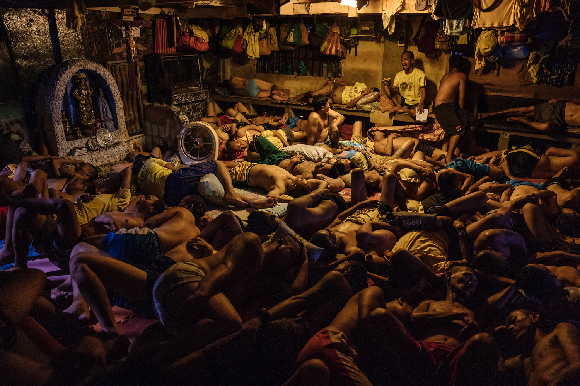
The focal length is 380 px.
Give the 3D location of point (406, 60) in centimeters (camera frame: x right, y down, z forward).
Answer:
(258, -295, 838)

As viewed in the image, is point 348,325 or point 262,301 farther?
point 262,301

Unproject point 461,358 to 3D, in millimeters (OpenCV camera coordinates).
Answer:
(1089, 1048, 2400)

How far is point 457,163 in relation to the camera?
545 centimetres

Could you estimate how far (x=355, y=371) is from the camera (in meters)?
2.29

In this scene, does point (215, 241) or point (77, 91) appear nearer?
point (215, 241)

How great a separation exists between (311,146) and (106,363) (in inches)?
196

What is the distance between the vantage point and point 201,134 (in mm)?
6207

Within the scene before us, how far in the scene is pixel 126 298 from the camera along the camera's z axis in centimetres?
307

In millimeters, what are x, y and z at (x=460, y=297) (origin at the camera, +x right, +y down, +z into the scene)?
(1420, 870, 3150)

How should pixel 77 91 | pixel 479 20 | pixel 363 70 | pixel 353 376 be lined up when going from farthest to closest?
pixel 363 70, pixel 77 91, pixel 479 20, pixel 353 376

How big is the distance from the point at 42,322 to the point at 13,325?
441 mm

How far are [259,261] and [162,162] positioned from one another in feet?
11.1

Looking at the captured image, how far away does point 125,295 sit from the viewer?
3.04 meters

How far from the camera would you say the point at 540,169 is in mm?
5969

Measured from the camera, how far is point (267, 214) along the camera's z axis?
3.95 metres

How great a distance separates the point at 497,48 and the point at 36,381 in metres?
8.90

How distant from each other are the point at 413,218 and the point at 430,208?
46 cm

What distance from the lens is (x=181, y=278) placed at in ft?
9.12

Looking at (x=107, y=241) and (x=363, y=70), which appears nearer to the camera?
(x=107, y=241)

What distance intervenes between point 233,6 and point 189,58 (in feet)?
7.67

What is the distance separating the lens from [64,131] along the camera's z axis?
659 cm

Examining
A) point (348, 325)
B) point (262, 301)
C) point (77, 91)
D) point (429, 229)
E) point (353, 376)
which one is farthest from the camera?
point (77, 91)
